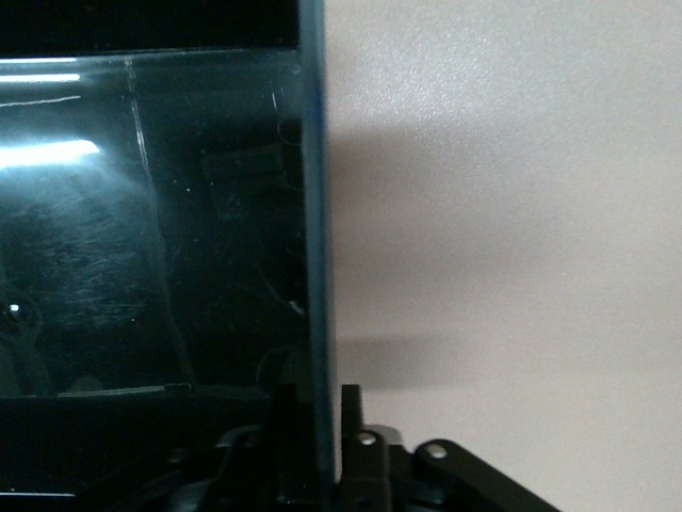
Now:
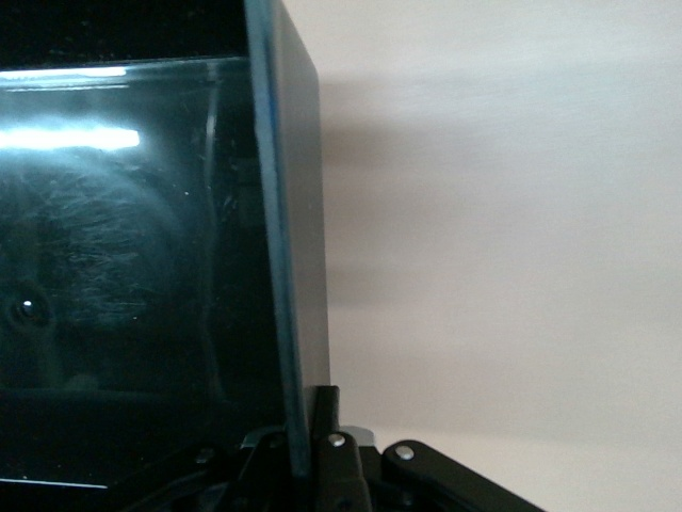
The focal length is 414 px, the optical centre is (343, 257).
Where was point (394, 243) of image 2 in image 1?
out of view
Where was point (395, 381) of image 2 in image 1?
out of view
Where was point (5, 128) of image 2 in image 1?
out of view
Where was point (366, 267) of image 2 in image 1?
out of view
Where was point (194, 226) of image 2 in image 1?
moved
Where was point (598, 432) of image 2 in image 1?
out of view
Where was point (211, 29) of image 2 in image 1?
moved
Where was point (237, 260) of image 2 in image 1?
moved
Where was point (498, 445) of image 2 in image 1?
out of view
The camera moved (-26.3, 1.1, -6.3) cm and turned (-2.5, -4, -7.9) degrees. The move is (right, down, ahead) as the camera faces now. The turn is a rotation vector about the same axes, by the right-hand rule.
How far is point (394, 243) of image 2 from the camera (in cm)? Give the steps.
In image 1: out of view, so can't triangulate
Estimated depth ≈ 28.8 cm
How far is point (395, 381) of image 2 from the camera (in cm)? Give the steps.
In image 1: out of view, so can't triangulate
Estimated depth ≈ 32.3 cm
